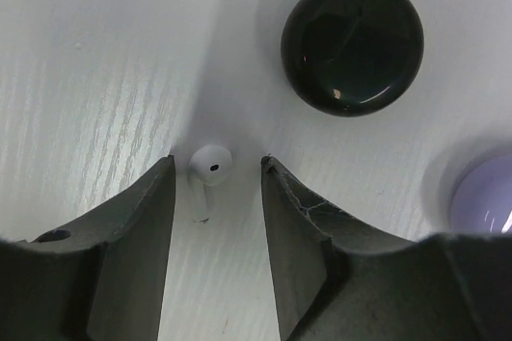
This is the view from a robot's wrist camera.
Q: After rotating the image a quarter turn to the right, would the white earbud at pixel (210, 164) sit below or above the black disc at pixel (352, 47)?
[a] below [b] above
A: b
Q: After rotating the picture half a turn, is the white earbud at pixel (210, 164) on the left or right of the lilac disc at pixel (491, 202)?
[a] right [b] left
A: a
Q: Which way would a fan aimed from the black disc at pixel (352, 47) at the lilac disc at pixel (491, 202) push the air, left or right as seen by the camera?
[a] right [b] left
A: a
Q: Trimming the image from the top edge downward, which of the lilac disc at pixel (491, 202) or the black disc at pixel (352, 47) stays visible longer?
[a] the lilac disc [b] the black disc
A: a
